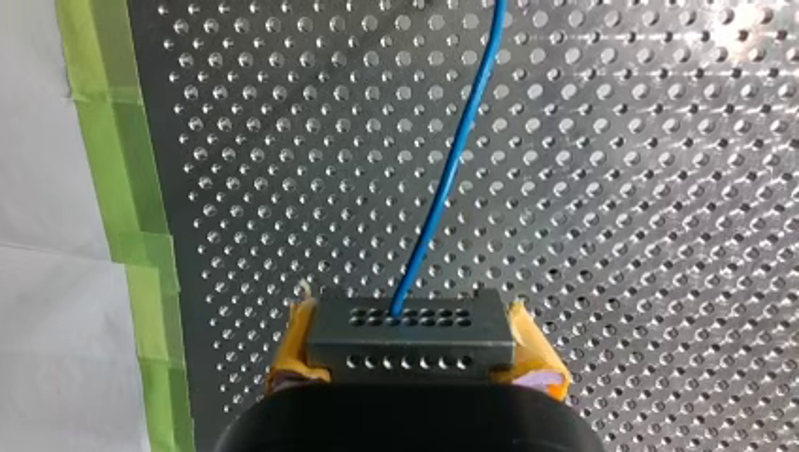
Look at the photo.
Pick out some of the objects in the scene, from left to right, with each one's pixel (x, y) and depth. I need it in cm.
white paper sheet: [48, 200], 41.9 cm
white paper sheet: [70, 379], 48.6 cm
green tape: [98, 51], 37.1 cm

